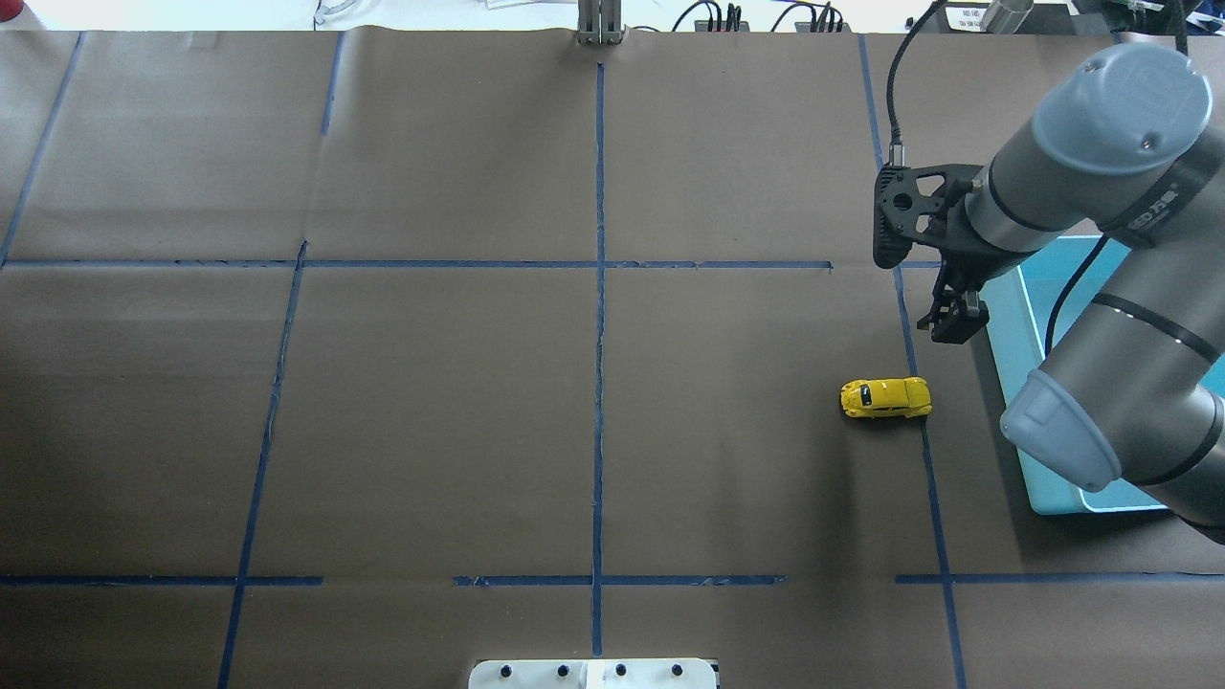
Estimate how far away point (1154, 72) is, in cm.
37.9
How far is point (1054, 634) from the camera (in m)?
0.741
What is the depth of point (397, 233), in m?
0.908
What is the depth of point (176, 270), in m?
0.888
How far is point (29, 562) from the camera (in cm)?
75.8
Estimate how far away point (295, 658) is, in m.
0.724
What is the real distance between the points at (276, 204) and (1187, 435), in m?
1.002
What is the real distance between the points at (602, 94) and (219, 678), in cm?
87.7
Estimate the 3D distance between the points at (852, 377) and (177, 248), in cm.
90.1
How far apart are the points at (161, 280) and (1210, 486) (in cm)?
108.9
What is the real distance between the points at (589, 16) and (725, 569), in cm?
79.3
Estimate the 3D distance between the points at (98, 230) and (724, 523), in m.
0.909
